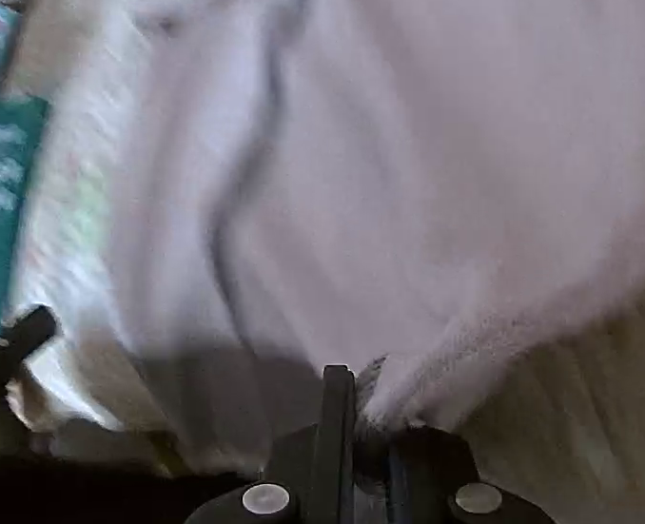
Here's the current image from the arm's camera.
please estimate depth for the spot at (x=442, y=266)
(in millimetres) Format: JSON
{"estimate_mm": 178}

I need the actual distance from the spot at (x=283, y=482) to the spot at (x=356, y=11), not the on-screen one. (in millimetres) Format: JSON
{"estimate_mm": 207}

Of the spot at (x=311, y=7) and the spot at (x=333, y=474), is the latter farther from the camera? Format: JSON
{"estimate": false}

